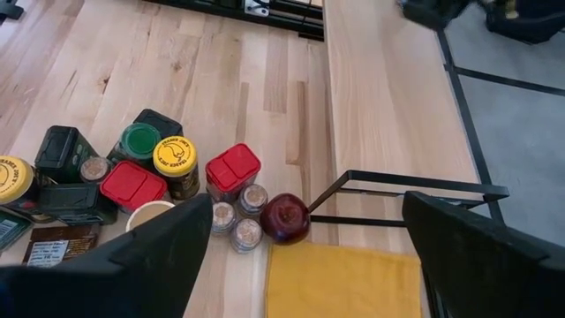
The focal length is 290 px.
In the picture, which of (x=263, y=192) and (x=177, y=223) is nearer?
(x=177, y=223)

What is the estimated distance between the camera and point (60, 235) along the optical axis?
364 mm

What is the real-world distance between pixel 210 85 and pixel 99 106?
0.180m

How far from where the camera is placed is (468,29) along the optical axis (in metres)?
2.195

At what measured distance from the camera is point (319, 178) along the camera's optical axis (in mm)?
483

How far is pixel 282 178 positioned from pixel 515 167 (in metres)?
1.843

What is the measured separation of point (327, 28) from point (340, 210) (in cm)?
28.6

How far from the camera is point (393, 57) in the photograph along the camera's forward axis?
1.441 ft

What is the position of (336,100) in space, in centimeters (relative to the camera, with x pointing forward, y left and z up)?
(37.5, -7.2, 7.5)

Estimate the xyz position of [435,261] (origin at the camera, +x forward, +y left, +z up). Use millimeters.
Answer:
(87, -47, -32)

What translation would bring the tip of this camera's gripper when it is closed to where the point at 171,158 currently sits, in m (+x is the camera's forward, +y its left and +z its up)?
(0.223, 0.138, 0.018)

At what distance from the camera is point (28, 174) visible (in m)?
0.304

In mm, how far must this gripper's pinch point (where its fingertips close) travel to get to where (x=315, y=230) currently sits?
351

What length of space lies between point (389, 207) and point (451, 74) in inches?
72.59

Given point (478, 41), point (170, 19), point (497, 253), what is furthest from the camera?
point (478, 41)

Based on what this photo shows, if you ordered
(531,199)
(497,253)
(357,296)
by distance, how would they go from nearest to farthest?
(497,253)
(357,296)
(531,199)

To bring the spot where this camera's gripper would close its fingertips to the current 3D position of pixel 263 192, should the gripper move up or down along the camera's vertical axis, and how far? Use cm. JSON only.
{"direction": "down", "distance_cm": 2.9}

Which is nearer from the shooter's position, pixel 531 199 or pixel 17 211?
pixel 17 211

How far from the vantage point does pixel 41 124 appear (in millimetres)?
421

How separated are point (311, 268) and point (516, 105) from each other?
2238 millimetres

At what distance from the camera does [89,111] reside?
44.5 cm

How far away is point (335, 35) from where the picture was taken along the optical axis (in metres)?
0.430

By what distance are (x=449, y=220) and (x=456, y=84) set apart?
7.174ft

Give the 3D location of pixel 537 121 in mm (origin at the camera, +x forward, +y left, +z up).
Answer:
(1904, -1715, 243)

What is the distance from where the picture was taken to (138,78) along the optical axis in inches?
19.21

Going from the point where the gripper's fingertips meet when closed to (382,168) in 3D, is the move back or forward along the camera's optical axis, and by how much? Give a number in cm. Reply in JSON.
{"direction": "forward", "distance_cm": 23.7}

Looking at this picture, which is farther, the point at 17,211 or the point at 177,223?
the point at 17,211
